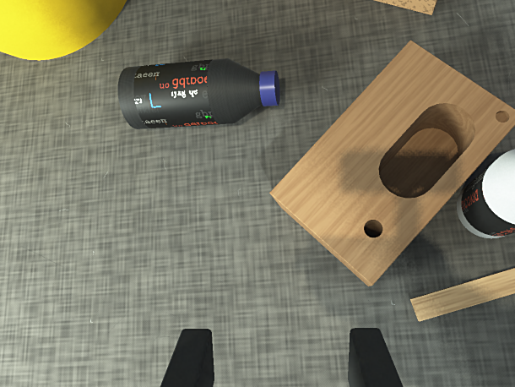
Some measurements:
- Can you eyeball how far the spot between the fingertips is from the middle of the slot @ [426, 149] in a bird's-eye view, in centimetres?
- 14.2 centimetres
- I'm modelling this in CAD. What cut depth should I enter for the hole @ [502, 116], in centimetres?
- 0.4 centimetres
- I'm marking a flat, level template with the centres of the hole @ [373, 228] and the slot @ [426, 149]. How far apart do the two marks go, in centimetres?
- 6.9 centimetres
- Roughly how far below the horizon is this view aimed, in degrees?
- 72 degrees
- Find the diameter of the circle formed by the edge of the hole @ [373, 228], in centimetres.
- 1.3 centimetres
